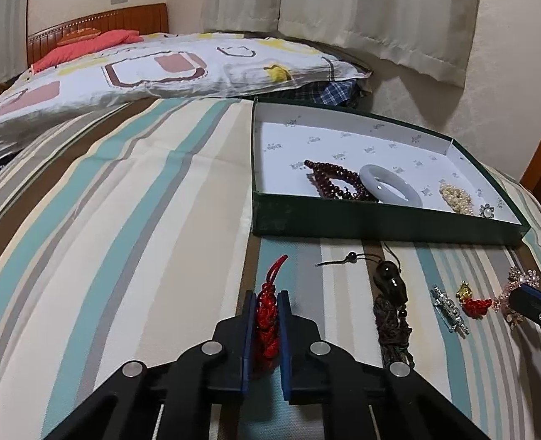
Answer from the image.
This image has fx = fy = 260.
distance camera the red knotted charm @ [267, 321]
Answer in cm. Roughly 10.7cm
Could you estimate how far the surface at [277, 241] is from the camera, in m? Roughly 0.172m
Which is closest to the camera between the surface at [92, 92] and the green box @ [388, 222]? The green box @ [388, 222]
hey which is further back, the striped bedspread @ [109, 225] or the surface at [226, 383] The striped bedspread @ [109, 225]
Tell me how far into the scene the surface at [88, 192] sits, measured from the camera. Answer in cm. Roughly 18.7cm
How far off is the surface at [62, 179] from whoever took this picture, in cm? Roughly 20.0cm
